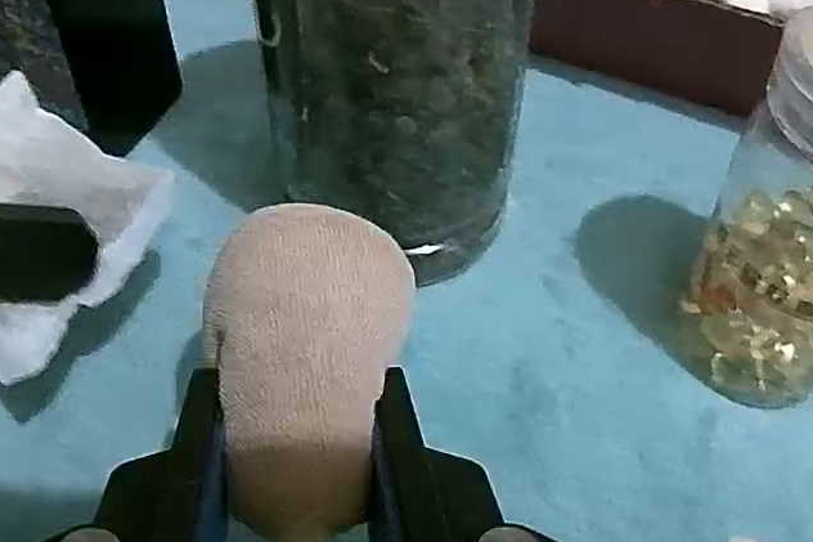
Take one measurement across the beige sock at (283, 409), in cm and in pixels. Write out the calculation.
True size ≈ 4.7 cm
Edges: (256, 530), (330, 209)
Size in the image = √((330 - 256)² + (530 - 209)²) = 329 px
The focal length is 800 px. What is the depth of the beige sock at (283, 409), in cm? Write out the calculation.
Depth = focal length × true size / size in the image = 800 × 4.7 / 329 = 11.4 cm
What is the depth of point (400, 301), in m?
0.114
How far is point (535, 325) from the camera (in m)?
0.169
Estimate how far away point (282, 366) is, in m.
0.100
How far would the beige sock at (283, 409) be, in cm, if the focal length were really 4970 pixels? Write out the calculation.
Depth = focal length × true size / size in the image = 4970 × 4.7 / 329 = 71.0 cm
